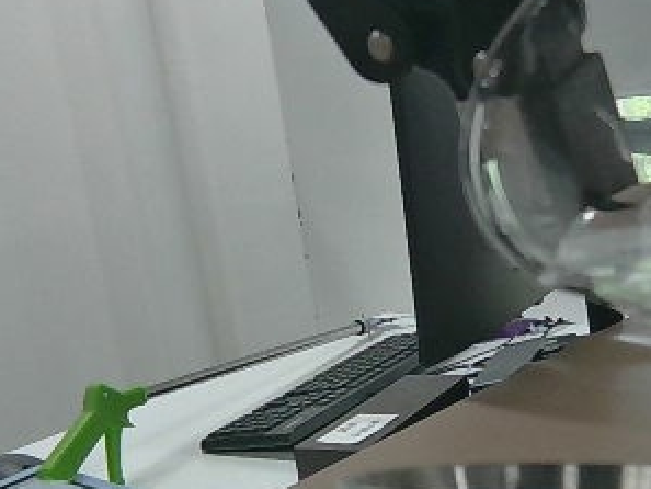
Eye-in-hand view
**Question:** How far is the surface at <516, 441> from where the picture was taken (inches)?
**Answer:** 31.5 inches

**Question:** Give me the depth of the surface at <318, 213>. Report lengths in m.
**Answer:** 2.479 meters

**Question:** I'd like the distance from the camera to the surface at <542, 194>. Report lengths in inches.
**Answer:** 6.0 inches

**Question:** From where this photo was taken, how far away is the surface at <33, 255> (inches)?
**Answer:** 107.4 inches

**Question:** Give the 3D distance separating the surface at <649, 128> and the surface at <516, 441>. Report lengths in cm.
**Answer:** 68.5 centimeters

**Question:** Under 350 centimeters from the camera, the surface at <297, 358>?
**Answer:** yep

